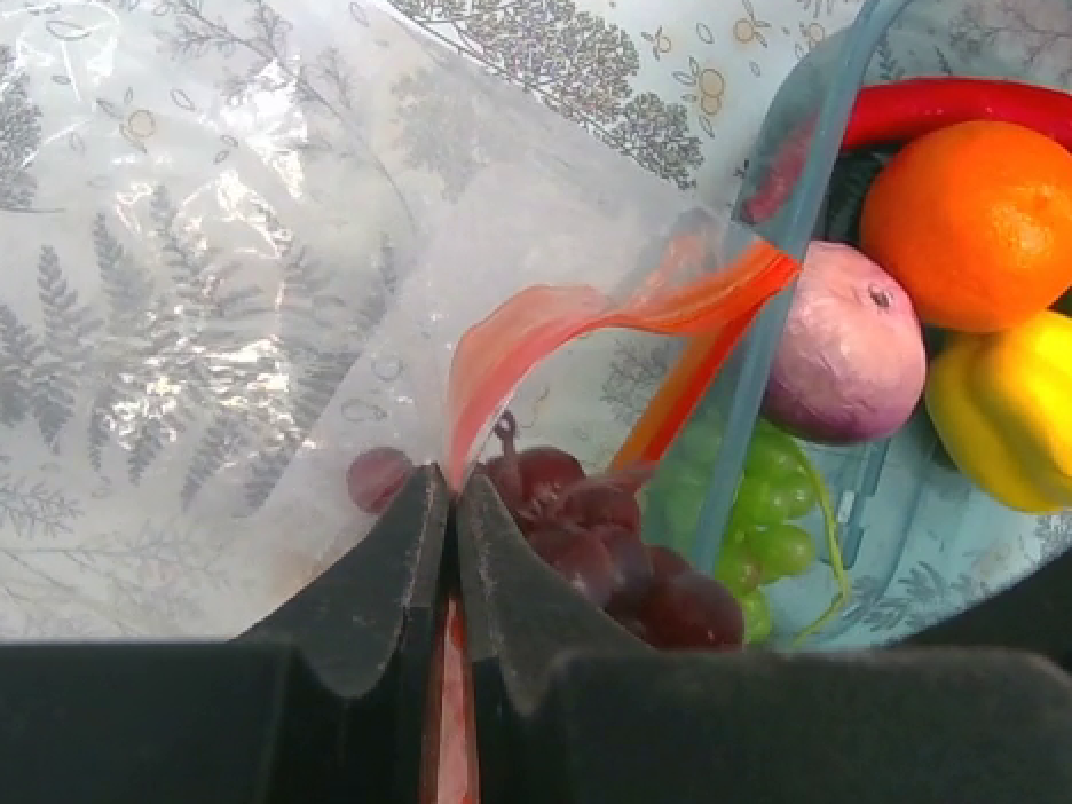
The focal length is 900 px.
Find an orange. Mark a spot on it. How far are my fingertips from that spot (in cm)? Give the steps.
Where the fingertips would meet: pixel (450, 495), depth ≈ 14.9 cm
Orange: pixel (983, 211), depth ≈ 30.1 cm
Ahead = object depth − fingertip depth = 30.1 − 14.9 = 15.2 cm
Right of the fingertips ≈ 17.9 cm
Down from the fingertips ≈ -7.7 cm
Straight-line distance = √(ahead² + right² + down²) = √(15.2² + 17.9² + (-7.7)²) = 24.7 cm
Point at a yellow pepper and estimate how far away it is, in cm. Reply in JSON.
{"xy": [1050, 411], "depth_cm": 32.6}
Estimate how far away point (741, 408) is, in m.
0.268
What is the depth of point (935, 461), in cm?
40.2
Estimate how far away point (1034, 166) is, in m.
0.303
